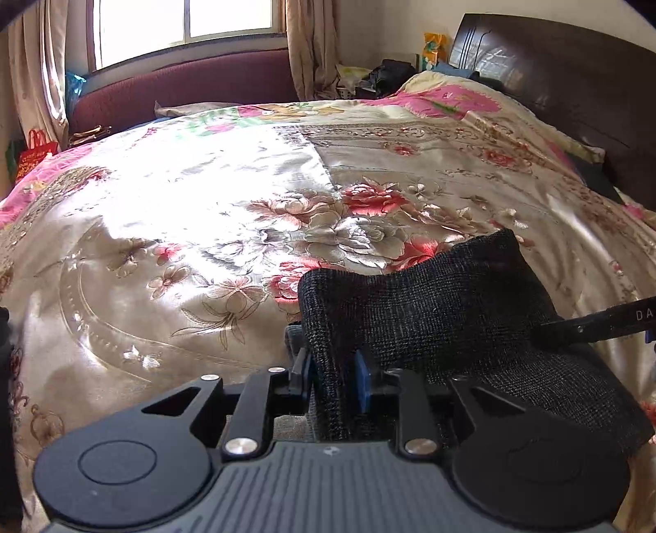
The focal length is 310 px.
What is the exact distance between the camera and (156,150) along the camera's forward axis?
23.83 inches

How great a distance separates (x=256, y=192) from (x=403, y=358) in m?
0.34

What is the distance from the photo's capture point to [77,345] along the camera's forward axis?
193 millimetres

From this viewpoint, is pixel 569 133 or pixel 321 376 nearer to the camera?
pixel 321 376

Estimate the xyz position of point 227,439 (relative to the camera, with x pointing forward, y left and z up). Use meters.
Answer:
(0.063, 0.024, -0.037)

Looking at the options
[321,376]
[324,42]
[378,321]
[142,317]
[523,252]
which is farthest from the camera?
[324,42]

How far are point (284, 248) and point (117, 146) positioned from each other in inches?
32.71

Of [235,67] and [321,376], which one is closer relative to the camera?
[321,376]

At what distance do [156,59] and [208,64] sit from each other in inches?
16.42

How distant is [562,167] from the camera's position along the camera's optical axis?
0.59 meters

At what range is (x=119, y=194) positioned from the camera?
39.6cm

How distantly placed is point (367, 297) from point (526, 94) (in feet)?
4.38

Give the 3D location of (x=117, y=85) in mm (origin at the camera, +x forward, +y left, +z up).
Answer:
(1315, 1392, 1301)

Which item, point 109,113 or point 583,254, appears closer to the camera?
point 583,254

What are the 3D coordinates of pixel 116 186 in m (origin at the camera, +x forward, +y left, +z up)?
(0.422, 0.374, 0.172)

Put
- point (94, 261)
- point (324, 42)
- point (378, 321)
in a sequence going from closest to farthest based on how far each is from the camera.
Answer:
point (378, 321) → point (94, 261) → point (324, 42)

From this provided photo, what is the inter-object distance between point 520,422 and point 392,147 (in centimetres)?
67.0

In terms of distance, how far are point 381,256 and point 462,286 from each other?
0.13 meters

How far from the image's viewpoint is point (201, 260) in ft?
0.91

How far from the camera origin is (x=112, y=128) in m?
1.42

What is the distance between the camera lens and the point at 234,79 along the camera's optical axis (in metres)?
1.62

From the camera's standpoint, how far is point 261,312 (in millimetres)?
223

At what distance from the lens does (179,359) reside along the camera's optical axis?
0.19 meters
